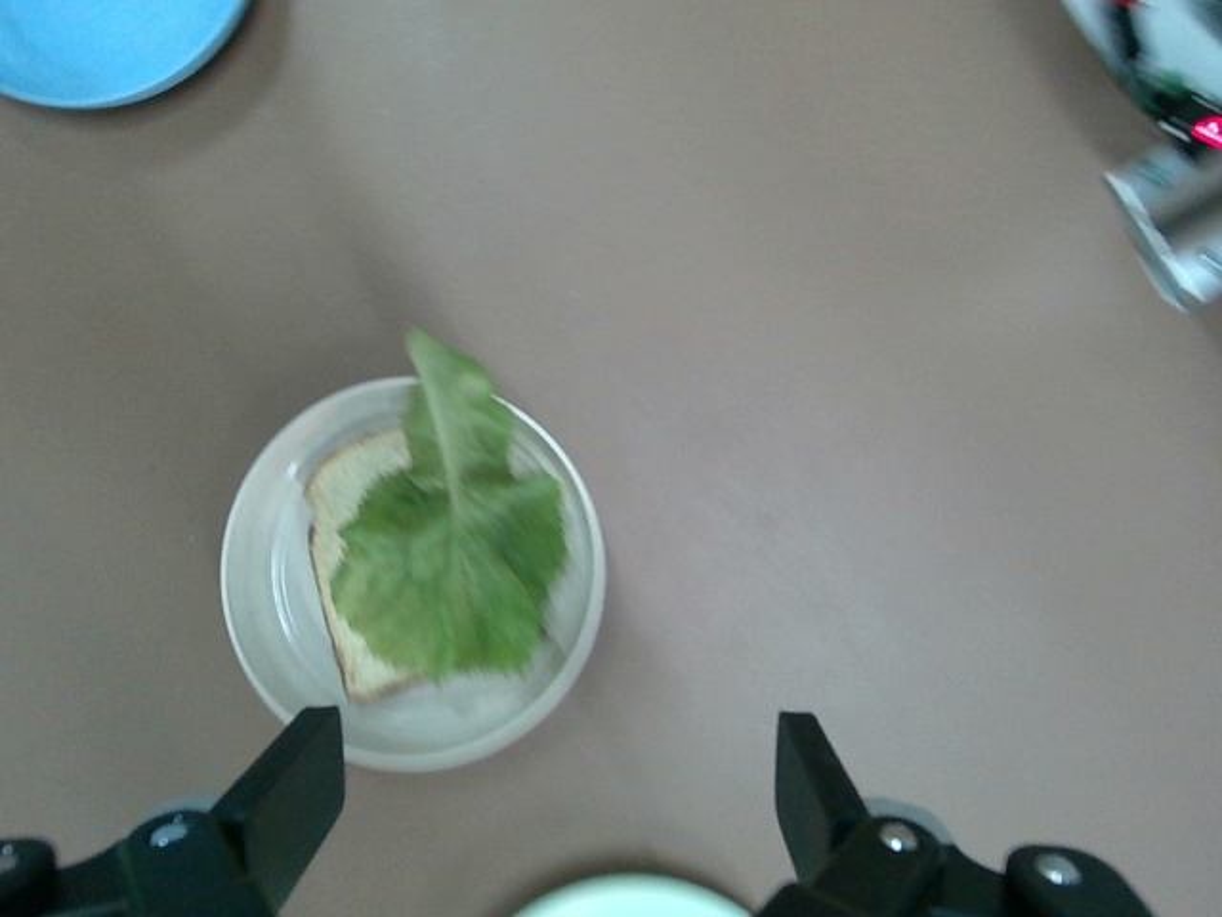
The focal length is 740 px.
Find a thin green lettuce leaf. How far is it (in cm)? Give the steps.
Location: (455, 553)
Endpoints: (412, 670), (504, 406)
Span in pixels = sqrt((504 - 412)^2 + (670 - 406)^2) = 280 px
Physical span ≈ 14.5 cm
Depth = focal length * physical span / span in pixels = 740 * 14.5 / 280 = 38.3 cm
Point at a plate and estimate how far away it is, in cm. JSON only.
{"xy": [430, 726], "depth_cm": 38.4}
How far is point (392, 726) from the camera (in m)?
0.38
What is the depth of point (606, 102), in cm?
42.8
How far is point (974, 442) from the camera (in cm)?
40.6
